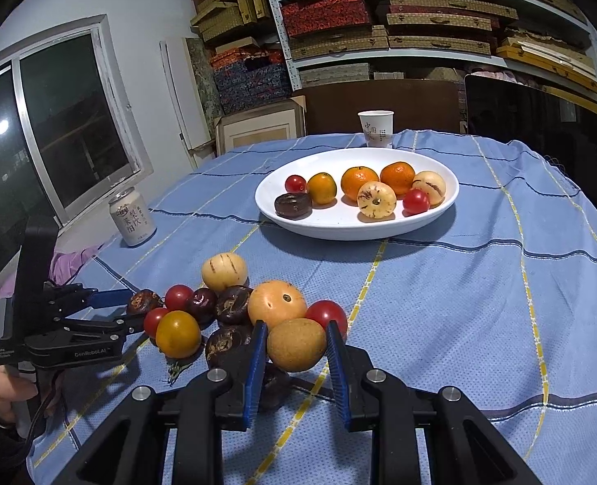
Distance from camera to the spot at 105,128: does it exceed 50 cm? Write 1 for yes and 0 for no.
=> 1
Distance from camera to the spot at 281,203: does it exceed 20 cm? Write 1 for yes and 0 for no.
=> 1
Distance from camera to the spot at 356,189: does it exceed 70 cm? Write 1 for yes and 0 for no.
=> 0
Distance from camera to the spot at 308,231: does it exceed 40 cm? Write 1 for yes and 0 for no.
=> 0
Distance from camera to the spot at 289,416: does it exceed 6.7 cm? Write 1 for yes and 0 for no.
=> 1
